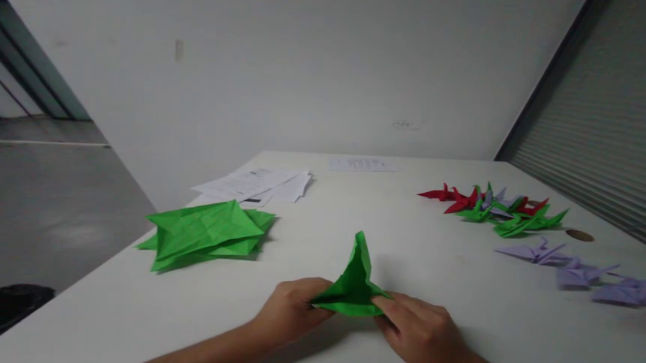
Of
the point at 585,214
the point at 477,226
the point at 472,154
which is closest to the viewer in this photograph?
the point at 477,226

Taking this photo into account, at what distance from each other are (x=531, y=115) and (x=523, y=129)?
7.4 centimetres

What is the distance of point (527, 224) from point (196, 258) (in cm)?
72.3

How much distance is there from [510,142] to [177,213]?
4.307 feet

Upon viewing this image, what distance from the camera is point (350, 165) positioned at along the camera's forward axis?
0.971 m

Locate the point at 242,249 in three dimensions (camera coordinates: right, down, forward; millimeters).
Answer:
(-157, 177, 457)

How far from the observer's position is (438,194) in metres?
0.681

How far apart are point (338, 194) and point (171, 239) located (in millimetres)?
434

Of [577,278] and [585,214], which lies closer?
[577,278]

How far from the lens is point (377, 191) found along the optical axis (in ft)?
2.444

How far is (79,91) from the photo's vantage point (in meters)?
1.217

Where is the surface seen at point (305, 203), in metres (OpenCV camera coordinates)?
(-0.047, 0.084, 0.668)

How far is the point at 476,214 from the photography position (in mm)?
568

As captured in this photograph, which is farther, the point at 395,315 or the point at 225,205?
the point at 225,205

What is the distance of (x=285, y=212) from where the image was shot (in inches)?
24.54

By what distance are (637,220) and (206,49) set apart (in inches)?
64.12

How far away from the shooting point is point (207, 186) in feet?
2.602

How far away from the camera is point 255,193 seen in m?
0.743

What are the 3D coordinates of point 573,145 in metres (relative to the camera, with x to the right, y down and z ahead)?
(0.852, -0.165, 0.775)

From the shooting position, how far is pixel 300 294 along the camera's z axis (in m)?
0.269

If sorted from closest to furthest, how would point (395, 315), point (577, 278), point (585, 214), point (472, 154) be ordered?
point (395, 315), point (577, 278), point (585, 214), point (472, 154)

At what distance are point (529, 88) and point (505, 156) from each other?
14.32 inches

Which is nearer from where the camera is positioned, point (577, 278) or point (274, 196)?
point (577, 278)
